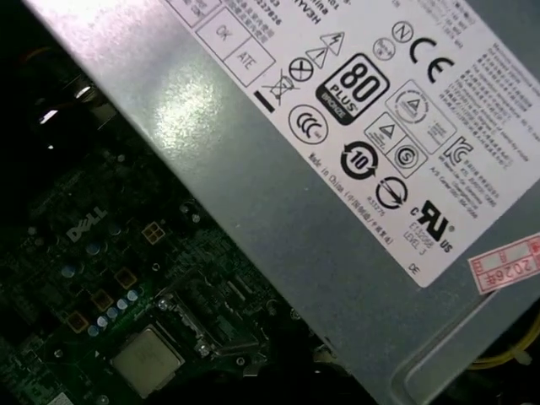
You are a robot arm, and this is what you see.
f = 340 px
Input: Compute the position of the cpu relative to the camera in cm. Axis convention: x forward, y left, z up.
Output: [19.0, 6.9, -8.7]
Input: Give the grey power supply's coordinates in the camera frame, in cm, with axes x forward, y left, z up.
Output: [6.0, -1.2, 0.7]
